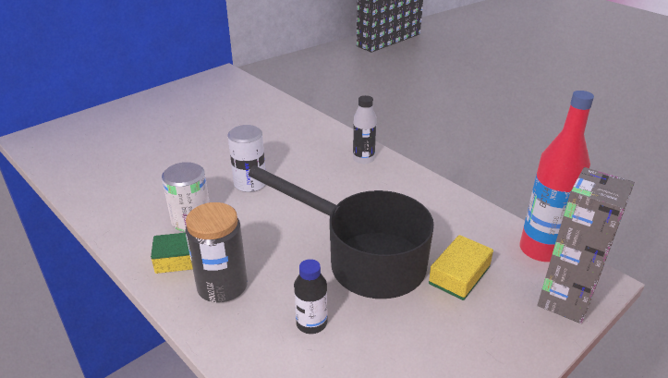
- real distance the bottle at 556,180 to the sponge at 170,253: 0.635 m
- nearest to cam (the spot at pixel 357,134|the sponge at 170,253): The sponge at 170,253
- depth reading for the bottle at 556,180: 0.912 m
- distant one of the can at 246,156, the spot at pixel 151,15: The spot at pixel 151,15
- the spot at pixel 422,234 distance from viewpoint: 1.000 m
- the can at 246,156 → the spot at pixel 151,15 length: 0.585 m
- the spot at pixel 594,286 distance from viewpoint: 0.842 m
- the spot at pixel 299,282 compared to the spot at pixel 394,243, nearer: The spot at pixel 299,282
